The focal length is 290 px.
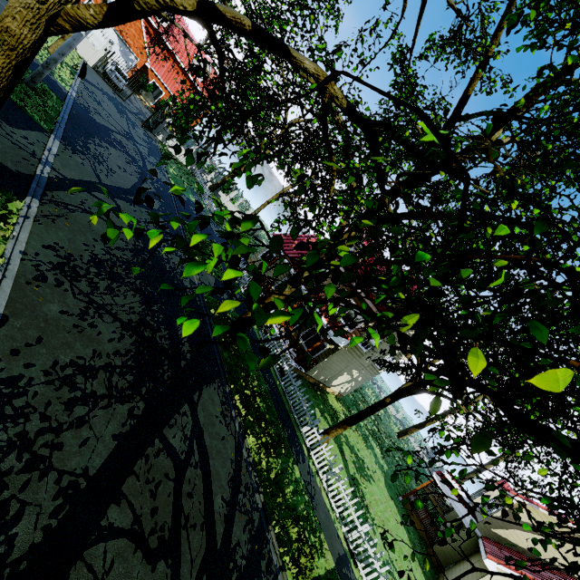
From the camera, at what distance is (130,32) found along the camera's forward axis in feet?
91.0

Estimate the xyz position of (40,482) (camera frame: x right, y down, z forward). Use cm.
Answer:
(-367, 283, 427)

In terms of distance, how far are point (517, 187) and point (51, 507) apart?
31.9ft

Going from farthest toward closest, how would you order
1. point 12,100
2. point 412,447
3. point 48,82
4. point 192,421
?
point 412,447
point 48,82
point 12,100
point 192,421

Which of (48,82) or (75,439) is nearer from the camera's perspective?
(75,439)

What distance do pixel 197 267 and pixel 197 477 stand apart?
682 cm

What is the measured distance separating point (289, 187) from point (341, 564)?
32.8m

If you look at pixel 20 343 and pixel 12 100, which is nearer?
pixel 20 343

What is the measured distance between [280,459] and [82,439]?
700 cm

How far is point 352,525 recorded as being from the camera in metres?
10.7

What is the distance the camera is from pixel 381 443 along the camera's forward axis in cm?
2773

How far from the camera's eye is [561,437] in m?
1.59

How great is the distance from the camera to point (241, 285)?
1938 centimetres

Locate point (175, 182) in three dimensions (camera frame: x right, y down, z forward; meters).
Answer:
(-9.02, -8.45, 22.83)

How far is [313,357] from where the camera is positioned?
1761 centimetres

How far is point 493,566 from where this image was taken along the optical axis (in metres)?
13.4

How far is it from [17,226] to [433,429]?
10.2 metres

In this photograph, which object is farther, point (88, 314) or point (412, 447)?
point (412, 447)

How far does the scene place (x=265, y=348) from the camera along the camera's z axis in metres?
1.89

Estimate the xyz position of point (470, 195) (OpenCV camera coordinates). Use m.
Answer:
(1.54, -0.81, 2.48)

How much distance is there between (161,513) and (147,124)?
2924 centimetres

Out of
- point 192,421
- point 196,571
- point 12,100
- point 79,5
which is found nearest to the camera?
point 79,5

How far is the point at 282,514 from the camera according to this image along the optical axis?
28.1ft
